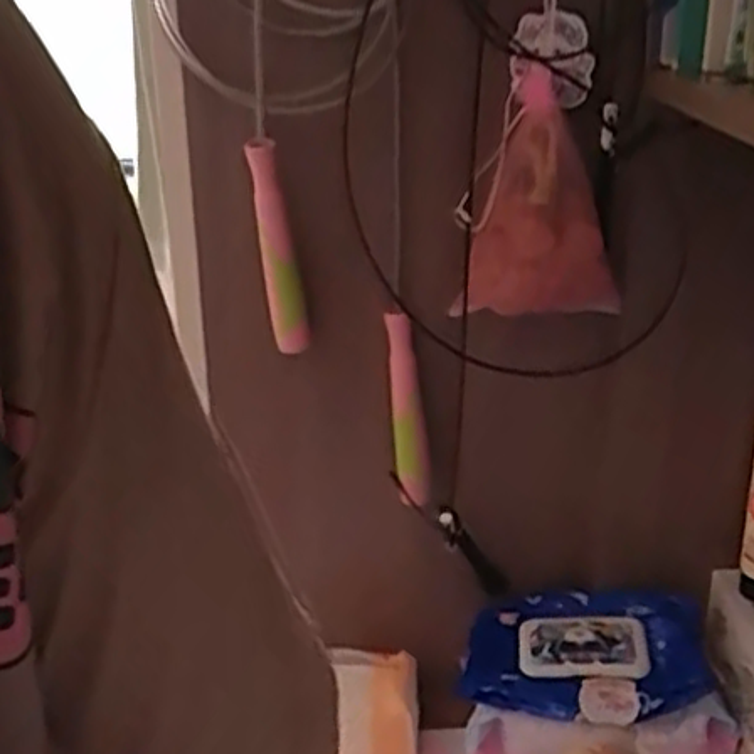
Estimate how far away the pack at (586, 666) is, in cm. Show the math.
Opposite edges: (460, 673), (713, 675)
Real span ≈ 19.3 cm
Span in the image = √((713 - 460)² + (675 - 673)²) = 253 px
Focal length ≈ 1010 px
Distance = focal length × real span / span in the image = 1010 × 19.3 / 253 = 77.0 cm
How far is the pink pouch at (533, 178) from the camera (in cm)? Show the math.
Opposite edges: (534, 63), (534, 312)
Real span ≈ 16.8 cm
Span in the image = 312 - 63 = 249 px
Distance = focal length × real span / span in the image = 1010 × 16.8 / 249 = 68.1 cm
